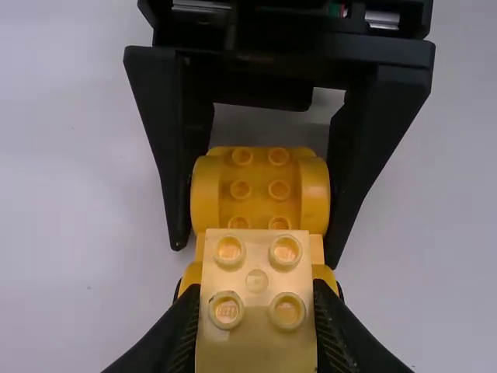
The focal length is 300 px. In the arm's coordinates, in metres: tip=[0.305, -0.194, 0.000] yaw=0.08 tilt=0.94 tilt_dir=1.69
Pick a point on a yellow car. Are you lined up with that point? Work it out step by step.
Yellow car: pixel (259, 187)
Where the gripper would land if it went straight down: (256, 299)
Gap right in the image ≈ 0.001 m
Gap up in the image ≈ 0.048 m
Image right, in the arm's axes = (cos(yaw), sin(yaw)) = (cos(0.08), sin(0.08)) = (0.997, 0.080)
Image up, in the arm's axes = (-sin(yaw), cos(yaw)) = (-0.080, 0.997)
Move = gap right * image right + gap up * image up = 0.001 * (0.997, 0.080) + 0.048 * (-0.080, 0.997) = (-0.003, 0.048) m
Target = tip + move = (0.305, -0.194) + (-0.003, 0.048) = (0.302, -0.146) m
Length of the move = sqrt((-0.003)^2 + 0.048^2) = 0.048 m
Lined up (within 0.02 m)? 0.048 >= 0.02, so no
